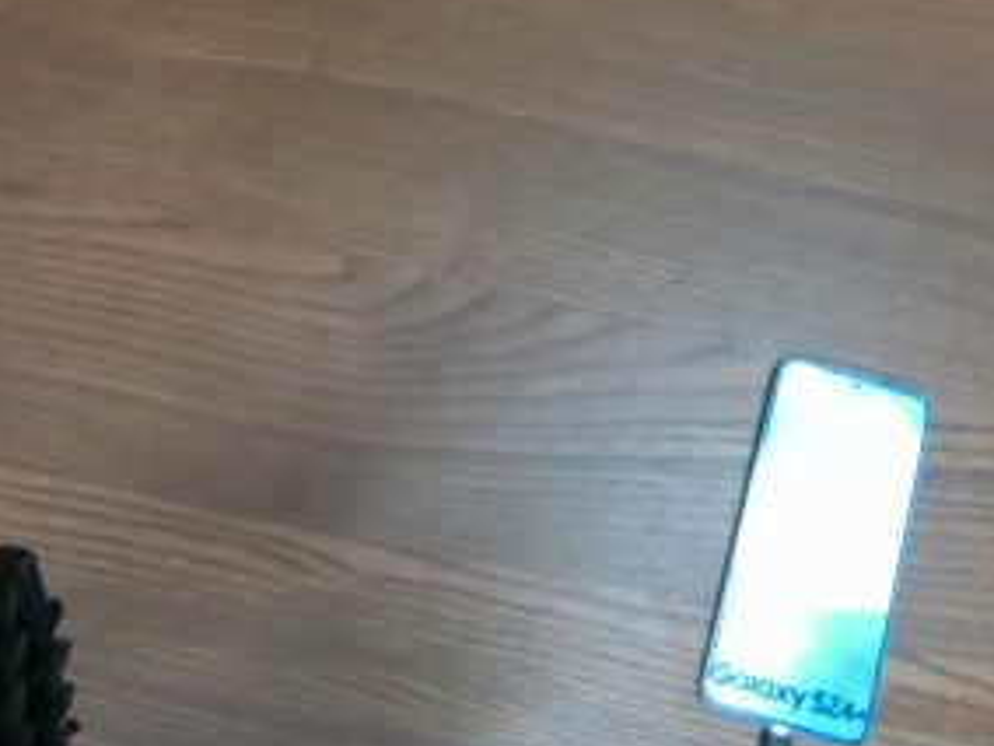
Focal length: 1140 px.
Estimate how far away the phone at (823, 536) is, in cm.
50.1
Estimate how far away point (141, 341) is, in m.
0.505
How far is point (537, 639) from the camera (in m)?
0.489
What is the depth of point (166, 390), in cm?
50.0
